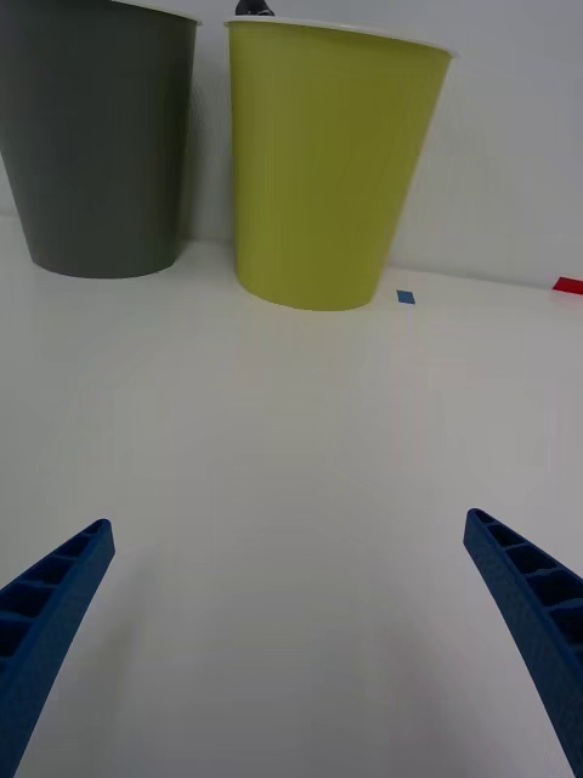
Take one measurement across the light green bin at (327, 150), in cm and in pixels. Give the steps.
Actual span ≈ 22.8 cm
Opposite edges: (296, 306), (341, 26)
Span in pixels = √((341 - 296)² + (306 - 26)²) = 284 px
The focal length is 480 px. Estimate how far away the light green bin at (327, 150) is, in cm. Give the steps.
Depth = focal length × actual span / span in pixels = 480 × 22.8 / 284 = 38.5 cm
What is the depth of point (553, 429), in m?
0.352
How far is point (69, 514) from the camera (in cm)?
23.5
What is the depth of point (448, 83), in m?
0.514
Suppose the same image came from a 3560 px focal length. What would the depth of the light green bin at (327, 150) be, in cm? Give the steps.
Depth = focal length × actual span / span in pixels = 3560 × 22.8 / 284 = 285.8 cm
